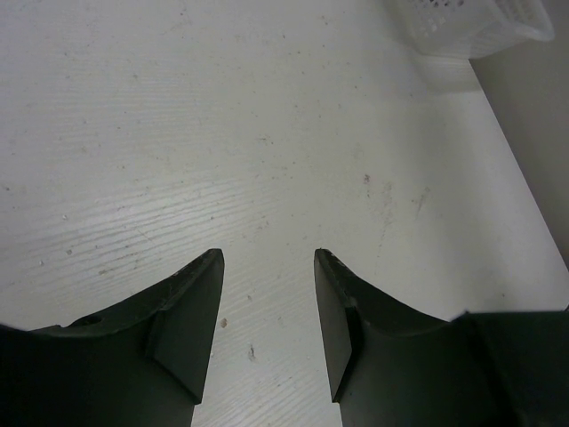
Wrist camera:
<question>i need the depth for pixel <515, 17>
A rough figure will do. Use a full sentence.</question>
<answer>From the look of it, pixel <515, 17> is 0.55 m from the camera.</answer>
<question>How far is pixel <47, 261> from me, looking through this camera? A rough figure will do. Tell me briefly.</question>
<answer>From the lens, pixel <47, 261> is about 0.18 m away.</answer>
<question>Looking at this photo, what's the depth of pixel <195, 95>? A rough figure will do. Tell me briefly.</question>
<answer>The distance from the camera to pixel <195, 95> is 0.26 m.</answer>
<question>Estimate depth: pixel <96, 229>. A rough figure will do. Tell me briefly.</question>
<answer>Along the camera's viewing axis, pixel <96, 229> is 0.20 m out.</answer>
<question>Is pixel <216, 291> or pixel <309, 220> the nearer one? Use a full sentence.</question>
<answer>In this photo, of pixel <216, 291> and pixel <309, 220>, the one closer to the camera is pixel <216, 291>.</answer>
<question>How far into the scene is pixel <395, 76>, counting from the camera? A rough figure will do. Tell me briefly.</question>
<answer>Pixel <395, 76> lies at roughly 0.43 m from the camera.</answer>
